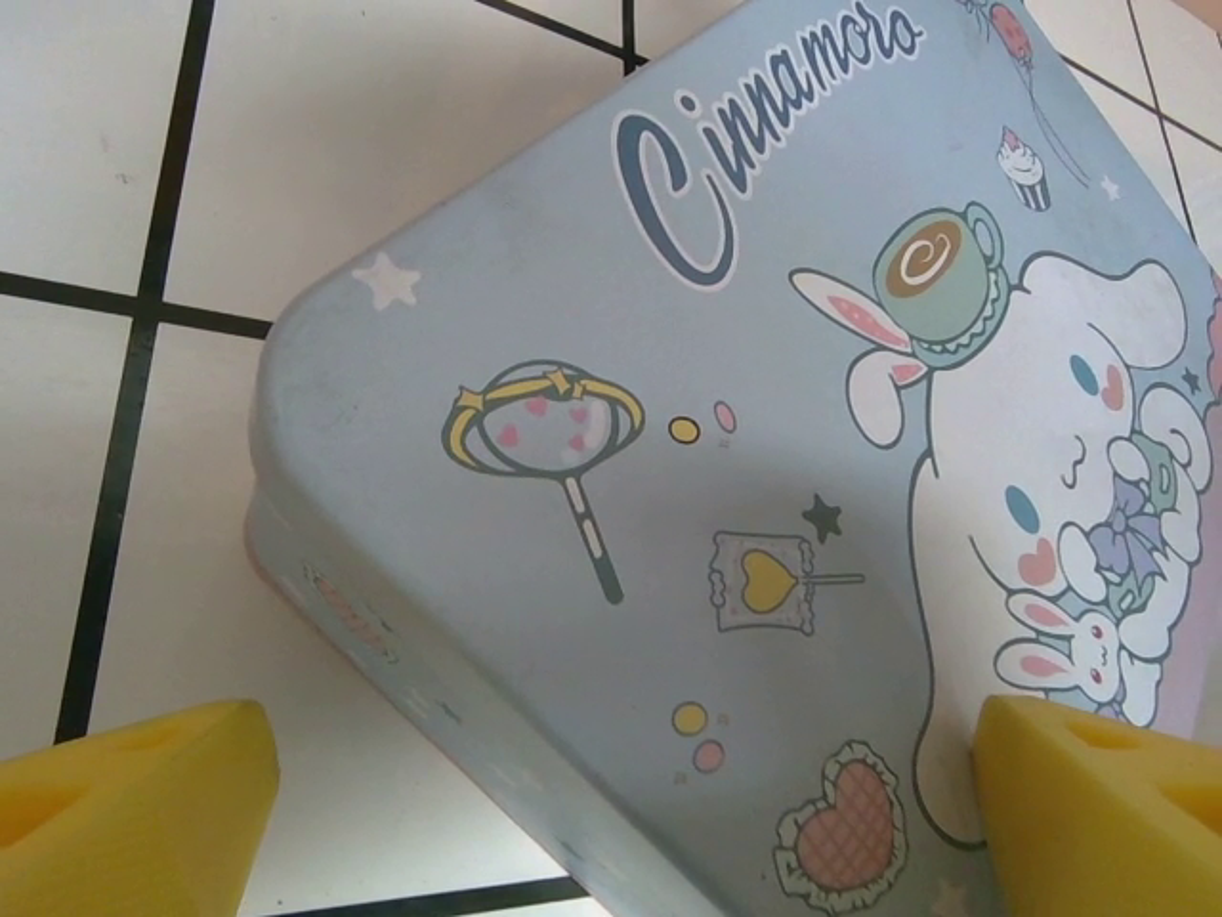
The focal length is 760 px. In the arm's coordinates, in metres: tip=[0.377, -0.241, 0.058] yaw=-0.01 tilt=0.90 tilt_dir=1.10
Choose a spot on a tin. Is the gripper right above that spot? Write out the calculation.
Tin: pixel (669, 478)
Spot straight below the gripper: (618, 737)
Error right in the picture ≈ -0.004 m
Error up in the picture ≈ 0.027 m
Picture right, in the arm's axes = (cos(yaw), sin(yaw)) = (cos(-0.01), sin(-0.01)) = (1.000, -0.010)
Picture up, in the arm's axes = (-sin(yaw), cos(yaw)) = (0.010, 1.000)
Move = error right × picture right + error up × picture up = -0.004 × (1.000, -0.010) + 0.027 × (0.010, 1.000) = (-0.004, 0.027) m
Goal = tip + move = (0.377, -0.241) + (-0.004, 0.027) = (0.373, -0.214) m
Distance to move = √((-0.004)² + 0.027²) = 0.027 m
Lined up (within 0.02 m)? 0.027 ≥ 0.02, so no
